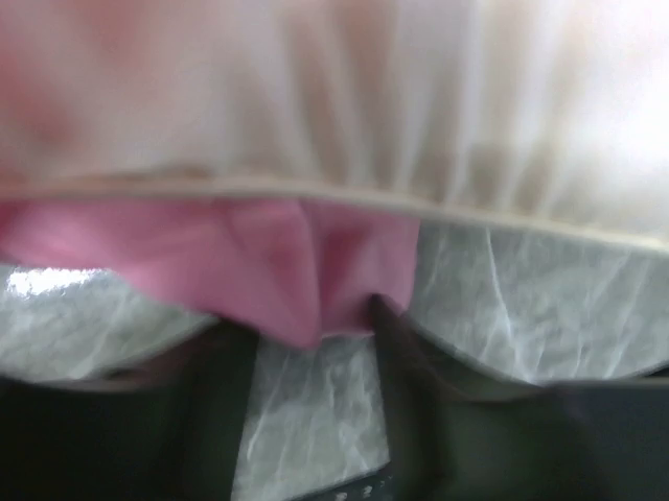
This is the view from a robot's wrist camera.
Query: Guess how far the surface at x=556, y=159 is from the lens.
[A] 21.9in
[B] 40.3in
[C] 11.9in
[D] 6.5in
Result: D
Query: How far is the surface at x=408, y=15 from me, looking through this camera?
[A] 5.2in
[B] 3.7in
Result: A
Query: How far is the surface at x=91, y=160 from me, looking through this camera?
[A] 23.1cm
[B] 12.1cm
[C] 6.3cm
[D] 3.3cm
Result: B
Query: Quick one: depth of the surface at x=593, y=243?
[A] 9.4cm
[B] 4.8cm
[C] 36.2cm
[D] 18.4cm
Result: D
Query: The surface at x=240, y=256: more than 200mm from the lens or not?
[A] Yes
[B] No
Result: B
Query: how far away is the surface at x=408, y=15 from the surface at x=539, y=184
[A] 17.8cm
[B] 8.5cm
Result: B
